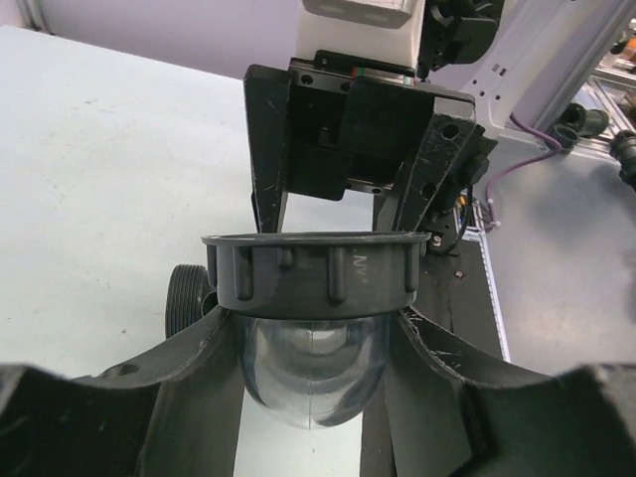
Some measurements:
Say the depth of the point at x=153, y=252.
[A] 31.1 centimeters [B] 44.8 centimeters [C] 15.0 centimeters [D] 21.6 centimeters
[B] 44.8 centimeters
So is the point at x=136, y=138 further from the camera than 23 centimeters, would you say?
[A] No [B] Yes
[B] Yes
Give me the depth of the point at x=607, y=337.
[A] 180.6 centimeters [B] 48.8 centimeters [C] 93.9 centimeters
[B] 48.8 centimeters
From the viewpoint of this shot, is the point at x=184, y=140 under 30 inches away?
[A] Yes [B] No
[A] Yes
